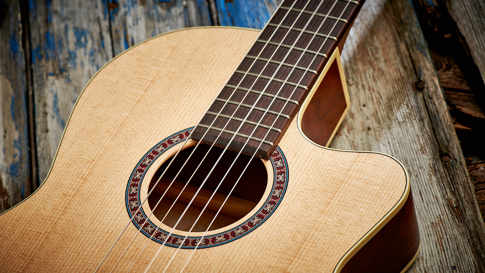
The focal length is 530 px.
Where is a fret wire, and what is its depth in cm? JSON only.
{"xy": [244, 121], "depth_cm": 39.2}
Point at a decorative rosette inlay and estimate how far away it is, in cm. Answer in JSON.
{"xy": [206, 239], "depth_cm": 34.4}
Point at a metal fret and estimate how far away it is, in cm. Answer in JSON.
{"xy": [235, 133], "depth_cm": 38.6}
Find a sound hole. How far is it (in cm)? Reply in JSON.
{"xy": [231, 205], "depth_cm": 41.7}
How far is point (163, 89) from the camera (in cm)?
42.5
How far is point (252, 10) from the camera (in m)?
0.56
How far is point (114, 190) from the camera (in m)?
0.37
